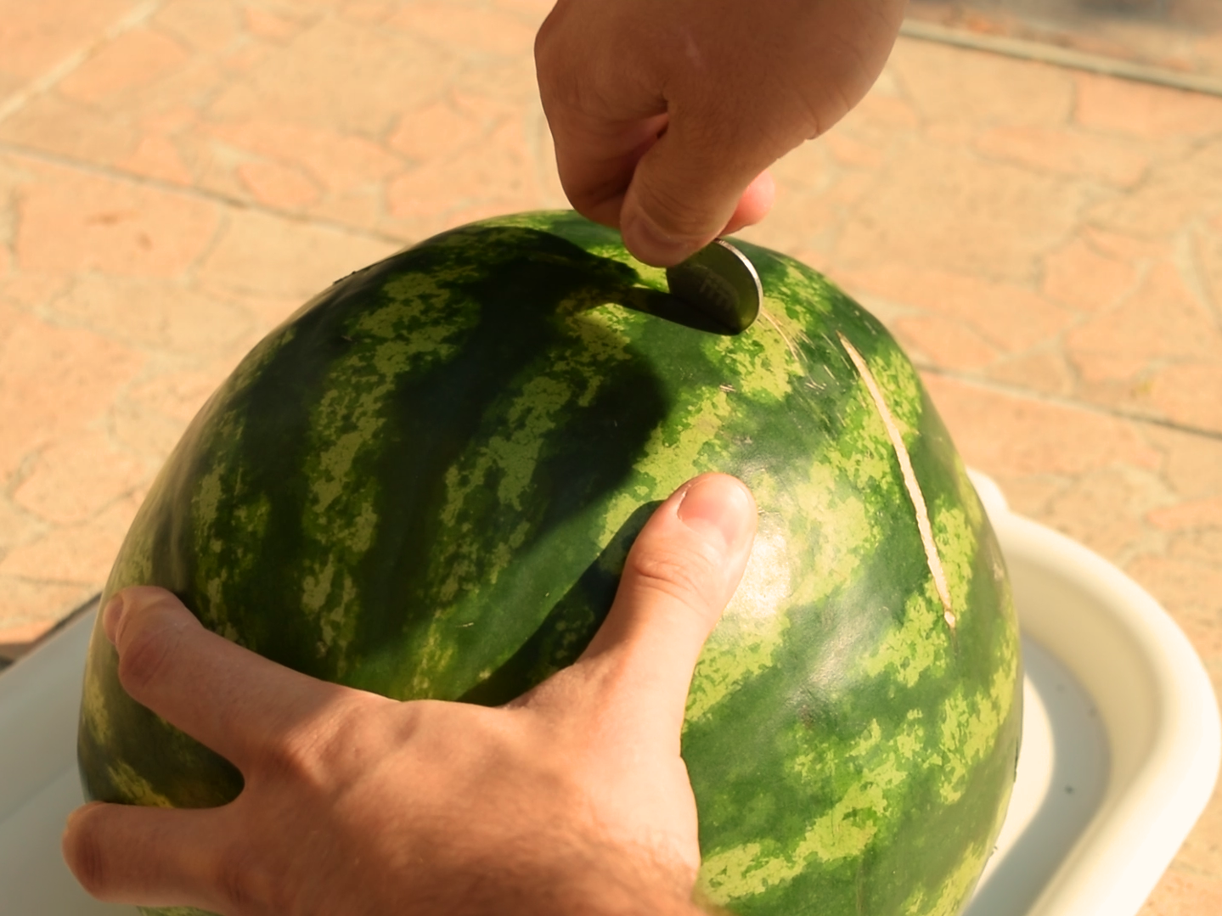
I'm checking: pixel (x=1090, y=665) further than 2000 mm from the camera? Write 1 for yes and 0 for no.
0
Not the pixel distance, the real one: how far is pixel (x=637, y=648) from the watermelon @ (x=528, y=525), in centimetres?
Approx. 5.2 cm.
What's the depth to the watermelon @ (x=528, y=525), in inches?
Approx. 26.4 in.
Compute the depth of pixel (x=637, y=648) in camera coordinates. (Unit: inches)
Approx. 25.3 in.
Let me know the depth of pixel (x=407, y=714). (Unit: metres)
Approx. 0.644 m.
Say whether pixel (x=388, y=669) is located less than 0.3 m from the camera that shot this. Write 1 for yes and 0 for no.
0
